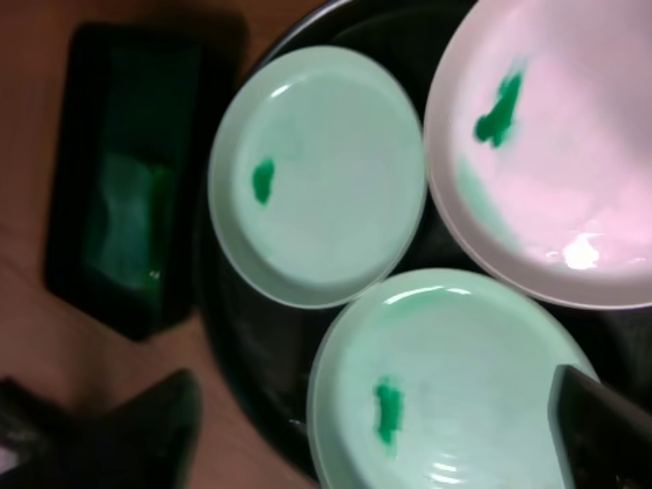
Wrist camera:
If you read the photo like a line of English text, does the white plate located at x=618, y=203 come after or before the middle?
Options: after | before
after
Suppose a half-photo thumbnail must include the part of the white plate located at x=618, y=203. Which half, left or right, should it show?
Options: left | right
right
